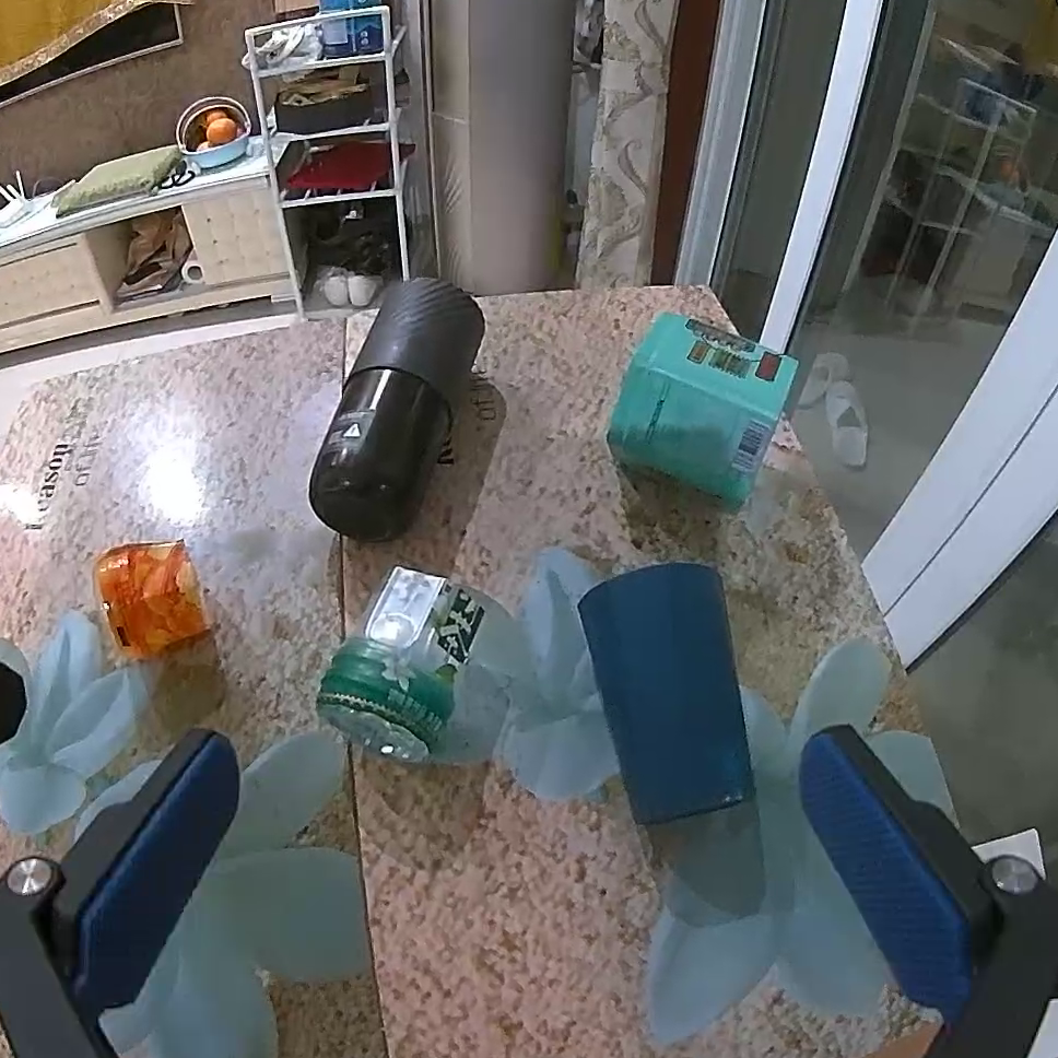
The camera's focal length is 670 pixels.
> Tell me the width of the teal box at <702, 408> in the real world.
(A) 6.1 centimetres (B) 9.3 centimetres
(B)
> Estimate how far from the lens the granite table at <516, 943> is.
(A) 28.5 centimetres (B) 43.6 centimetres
(A)
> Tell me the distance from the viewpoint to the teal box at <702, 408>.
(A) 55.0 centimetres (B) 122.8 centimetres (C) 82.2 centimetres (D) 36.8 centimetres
(D)
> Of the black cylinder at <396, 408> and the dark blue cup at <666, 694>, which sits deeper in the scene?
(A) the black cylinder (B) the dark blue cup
(A)
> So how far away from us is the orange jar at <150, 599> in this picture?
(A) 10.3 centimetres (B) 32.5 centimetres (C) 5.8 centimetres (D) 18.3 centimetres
(B)
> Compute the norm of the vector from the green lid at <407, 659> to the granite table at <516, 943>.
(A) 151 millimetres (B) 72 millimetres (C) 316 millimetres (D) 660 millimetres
(A)
